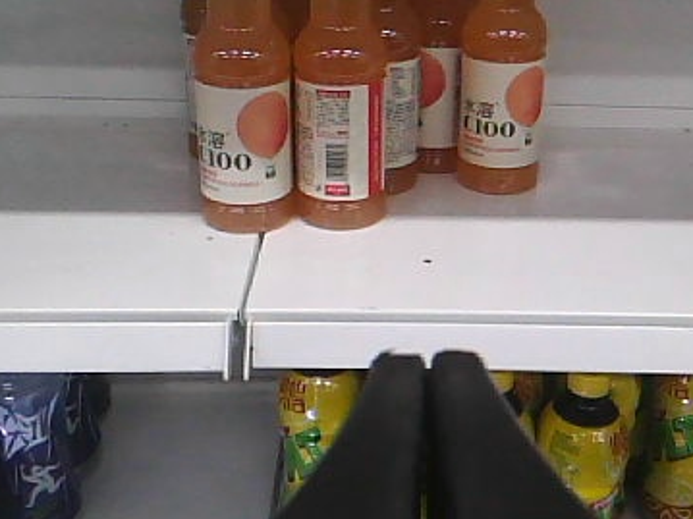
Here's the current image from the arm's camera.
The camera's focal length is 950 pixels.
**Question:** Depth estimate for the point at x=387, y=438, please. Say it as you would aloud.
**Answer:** four inches

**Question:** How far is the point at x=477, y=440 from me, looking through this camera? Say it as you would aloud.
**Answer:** four inches

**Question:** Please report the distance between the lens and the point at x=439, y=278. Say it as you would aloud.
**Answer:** twenty-four inches

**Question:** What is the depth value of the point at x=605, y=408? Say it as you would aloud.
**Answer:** twenty-seven inches

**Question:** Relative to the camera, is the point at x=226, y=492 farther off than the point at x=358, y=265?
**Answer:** yep

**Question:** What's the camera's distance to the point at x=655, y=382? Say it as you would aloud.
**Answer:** thirty inches

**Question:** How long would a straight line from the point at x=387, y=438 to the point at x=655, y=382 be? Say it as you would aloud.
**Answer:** twenty-eight inches

